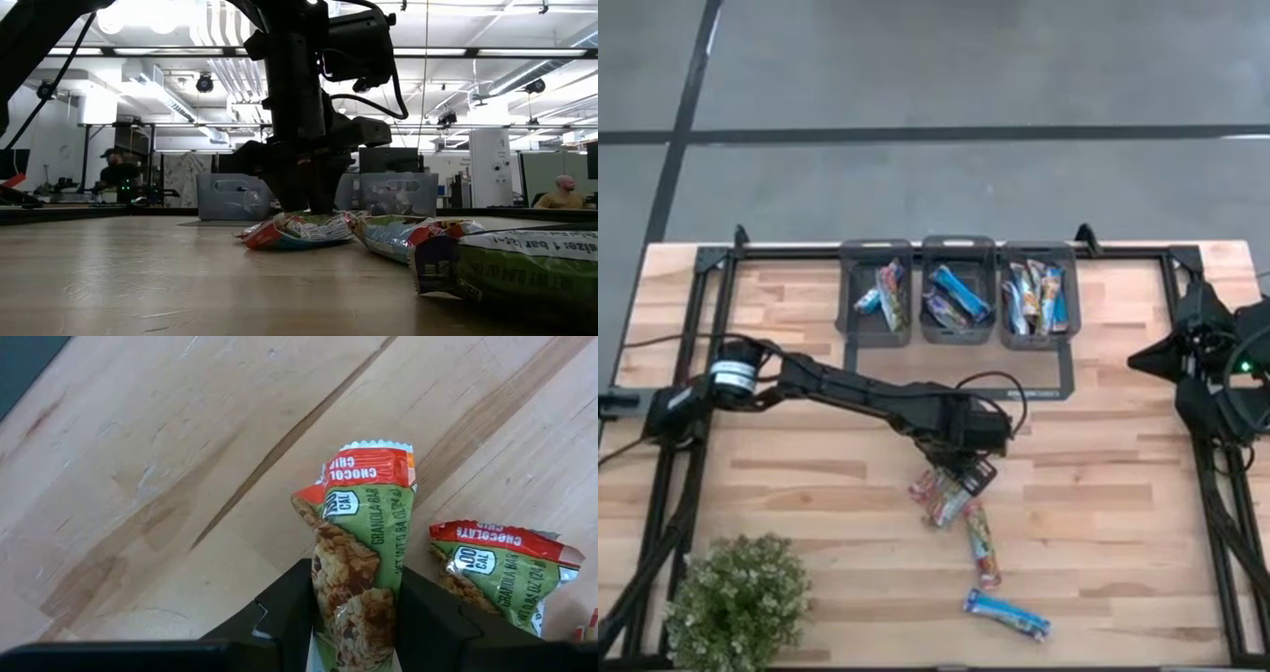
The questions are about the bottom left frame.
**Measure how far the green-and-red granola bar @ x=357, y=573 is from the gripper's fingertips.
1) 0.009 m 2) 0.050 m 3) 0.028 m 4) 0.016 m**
3

